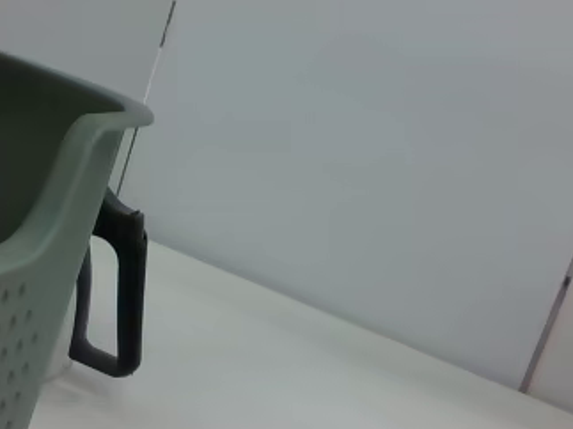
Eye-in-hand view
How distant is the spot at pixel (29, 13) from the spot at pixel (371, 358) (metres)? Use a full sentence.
The estimated distance from the spot at pixel (29, 13) to the spot at pixel (371, 358) is 0.418 metres.
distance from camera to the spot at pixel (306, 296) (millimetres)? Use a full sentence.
In this image, the depth of the spot at pixel (306, 296) is roughly 933 millimetres.
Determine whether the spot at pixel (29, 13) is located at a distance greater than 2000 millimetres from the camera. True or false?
False.
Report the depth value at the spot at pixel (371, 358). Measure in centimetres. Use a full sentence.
The spot at pixel (371, 358) appears at a camera distance of 83.7 centimetres.
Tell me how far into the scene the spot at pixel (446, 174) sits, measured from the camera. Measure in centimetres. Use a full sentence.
The camera is separated from the spot at pixel (446, 174) by 89.5 centimetres.
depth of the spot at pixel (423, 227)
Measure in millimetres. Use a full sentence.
The range from the camera to the spot at pixel (423, 227) is 905 millimetres.
